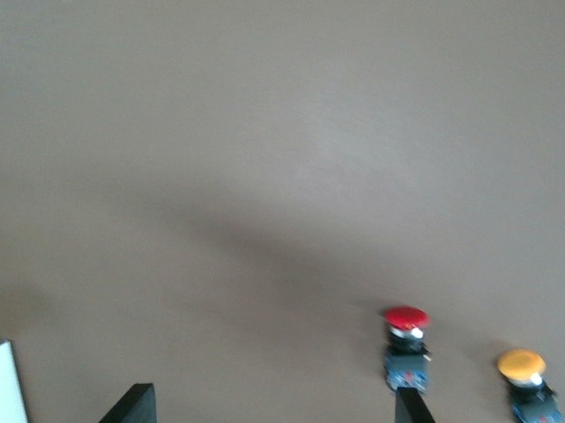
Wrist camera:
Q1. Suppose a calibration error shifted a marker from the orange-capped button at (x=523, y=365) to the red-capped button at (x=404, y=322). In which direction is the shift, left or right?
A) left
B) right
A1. A

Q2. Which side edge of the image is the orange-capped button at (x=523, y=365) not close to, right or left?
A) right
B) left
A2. B

